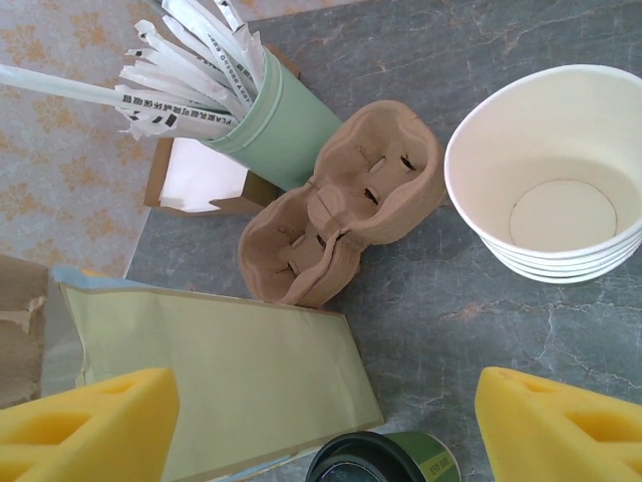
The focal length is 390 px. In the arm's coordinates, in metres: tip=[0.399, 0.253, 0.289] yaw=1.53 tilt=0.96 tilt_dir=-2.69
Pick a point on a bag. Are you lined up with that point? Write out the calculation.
Bag: pixel (211, 382)
Going straight down, the gripper lands at: (518, 381)
Offset right in the picture ≈ -0.129 m
Offset up in the picture ≈ 0.000 m
Picture right, in the arm's axes = (cos(yaw), sin(yaw)) = (cos(1.53), sin(1.53)) = (0.041, 0.999)
Picture up, in the arm's axes = (-sin(yaw), cos(yaw)) = (-0.999, 0.041)
Move = offset right × picture right + offset up × picture up = -0.129 × (0.041, 0.999) + 0.000 × (-0.999, 0.041) = (-0.005, -0.129) m
Goal = tip + move = (0.399, 0.253) + (-0.005, -0.129) = (0.394, 0.124) m
Distance to move = √((-0.005)² + (-0.129)²) = 0.129 m
Lined up (within 0.02 m)? 0.129 ≥ 0.02, so no
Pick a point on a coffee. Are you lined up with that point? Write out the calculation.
Coffee: pixel (381, 464)
Going straight down, the gripper lands at: (518, 381)
Offset right in the picture ≈ -0.061 m
Offset up in the picture ≈ -0.046 m
Picture right, in the arm's axes = (cos(yaw), sin(yaw)) = (cos(1.53), sin(1.53)) = (0.041, 0.999)
Picture up, in the arm's axes = (-sin(yaw), cos(yaw)) = (-0.999, 0.041)
Move = offset right × picture right + offset up × picture up = -0.061 × (0.041, 0.999) + (-0.046) × (-0.999, 0.041) = (0.043, -0.063) m
Goal = tip + move = (0.399, 0.253) + (0.043, -0.063) = (0.442, 0.190) m
Distance to move = √(0.043² + (-0.063)²) = 0.076 m
Lined up (within 0.02 m)? 0.076 ≥ 0.02, so no
